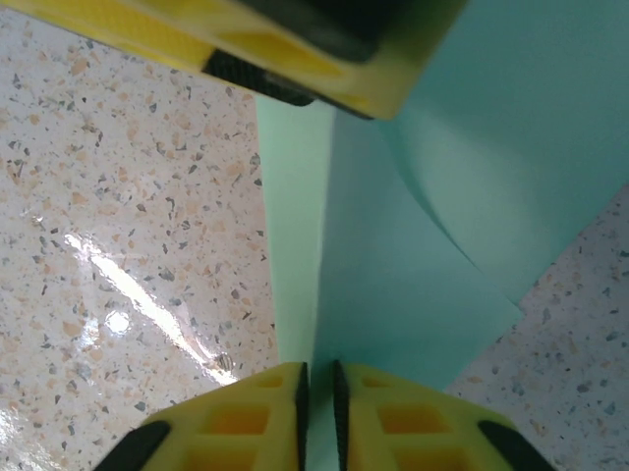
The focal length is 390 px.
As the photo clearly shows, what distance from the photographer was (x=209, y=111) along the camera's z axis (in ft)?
0.36

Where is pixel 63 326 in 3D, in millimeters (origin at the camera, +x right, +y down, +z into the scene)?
(-74, 26, 112)

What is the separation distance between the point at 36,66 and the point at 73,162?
3.0cm

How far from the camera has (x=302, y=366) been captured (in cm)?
8.7

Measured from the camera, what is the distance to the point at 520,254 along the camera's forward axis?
0.353 feet

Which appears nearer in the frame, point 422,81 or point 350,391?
point 350,391

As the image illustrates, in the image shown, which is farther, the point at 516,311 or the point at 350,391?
the point at 516,311

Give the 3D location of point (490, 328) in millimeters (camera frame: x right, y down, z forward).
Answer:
(50, 25, 109)

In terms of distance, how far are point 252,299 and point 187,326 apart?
21mm

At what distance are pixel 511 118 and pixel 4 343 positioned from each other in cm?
16.0

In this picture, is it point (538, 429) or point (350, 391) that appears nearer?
point (350, 391)

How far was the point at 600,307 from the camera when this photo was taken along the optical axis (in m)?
0.11

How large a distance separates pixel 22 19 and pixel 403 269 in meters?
0.13

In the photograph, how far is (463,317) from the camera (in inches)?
4.24

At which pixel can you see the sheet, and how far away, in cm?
[393, 265], 10.6 cm

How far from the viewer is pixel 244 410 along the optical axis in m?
0.07

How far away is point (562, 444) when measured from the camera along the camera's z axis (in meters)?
0.11

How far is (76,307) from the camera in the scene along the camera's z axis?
0.367ft
